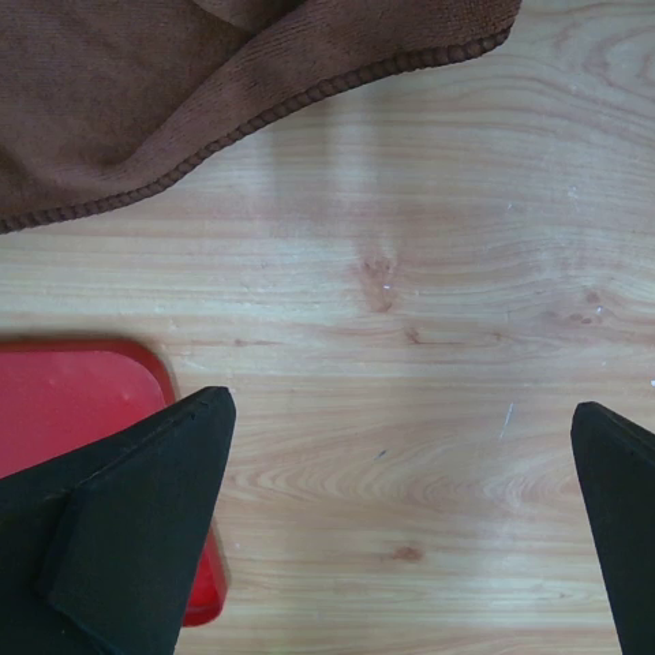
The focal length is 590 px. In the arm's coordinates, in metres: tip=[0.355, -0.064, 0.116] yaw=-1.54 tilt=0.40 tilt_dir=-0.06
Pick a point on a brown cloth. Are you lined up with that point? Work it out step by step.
Brown cloth: at (17, 115)
Spot straight below the gripper: (396, 263)
Error right in the image ≈ -0.133 m
Error up in the image ≈ 0.058 m
Image right, in the arm's axes = (cos(yaw), sin(yaw)) = (cos(-1.54), sin(-1.54)) = (0.031, -1.000)
Image up, in the arm's axes = (-sin(yaw), cos(yaw)) = (1.000, 0.031)
Move = error right · image right + error up · image up = -0.133 · (0.031, -1.000) + 0.058 · (1.000, 0.031) = (0.054, 0.135) m
Goal = tip + move = (0.355, -0.064) + (0.054, 0.135) = (0.409, 0.071) m
Distance to move = √(0.054² + 0.135²) = 0.145 m
Lined up (within 0.02 m)? 0.145 ≥ 0.02, so no
